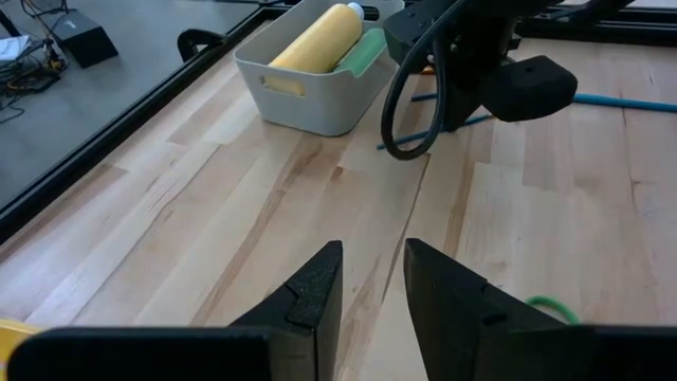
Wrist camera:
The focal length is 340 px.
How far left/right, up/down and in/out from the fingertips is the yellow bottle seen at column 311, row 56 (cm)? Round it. left by 4 cm, up by 7 cm and forward by 30 cm
